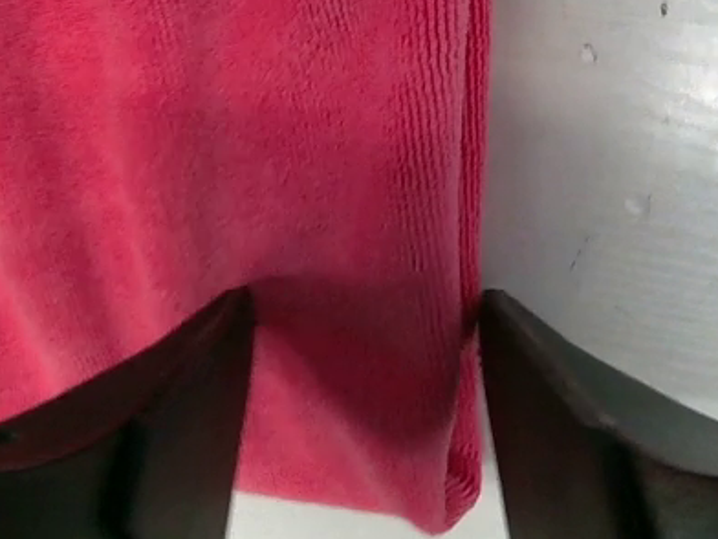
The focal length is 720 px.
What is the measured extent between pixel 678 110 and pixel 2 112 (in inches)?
5.03

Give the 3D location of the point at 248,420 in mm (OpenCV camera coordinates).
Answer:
(-25, 33, 163)

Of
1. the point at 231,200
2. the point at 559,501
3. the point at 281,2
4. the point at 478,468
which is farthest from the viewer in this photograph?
the point at 478,468

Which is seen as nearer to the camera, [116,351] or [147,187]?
[147,187]

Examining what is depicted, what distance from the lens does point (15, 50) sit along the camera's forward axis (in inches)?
5.31

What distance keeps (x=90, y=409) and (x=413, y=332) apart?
0.066 m

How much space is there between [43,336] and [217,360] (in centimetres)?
6.5

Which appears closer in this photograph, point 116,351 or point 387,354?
point 387,354

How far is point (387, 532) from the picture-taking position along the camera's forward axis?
20.1cm

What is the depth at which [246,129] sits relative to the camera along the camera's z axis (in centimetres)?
13.1

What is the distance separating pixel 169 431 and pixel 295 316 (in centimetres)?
5.6

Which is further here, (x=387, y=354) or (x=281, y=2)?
(x=387, y=354)

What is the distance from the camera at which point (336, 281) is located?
0.453 feet

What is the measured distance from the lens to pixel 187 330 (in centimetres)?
11.8

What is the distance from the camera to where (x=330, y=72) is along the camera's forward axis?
0.120m

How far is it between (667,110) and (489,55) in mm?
33

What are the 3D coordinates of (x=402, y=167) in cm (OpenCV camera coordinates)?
(0.7, -1.7, 12.2)

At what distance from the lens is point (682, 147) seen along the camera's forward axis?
0.422 ft

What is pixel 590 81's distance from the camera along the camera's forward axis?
12.7cm

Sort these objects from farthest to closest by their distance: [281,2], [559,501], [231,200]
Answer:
[231,200]
[281,2]
[559,501]

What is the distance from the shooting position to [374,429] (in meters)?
0.150

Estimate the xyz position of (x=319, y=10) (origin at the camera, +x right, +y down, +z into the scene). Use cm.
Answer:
(-0.6, -4.2, 11.5)

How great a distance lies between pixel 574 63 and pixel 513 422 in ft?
0.208
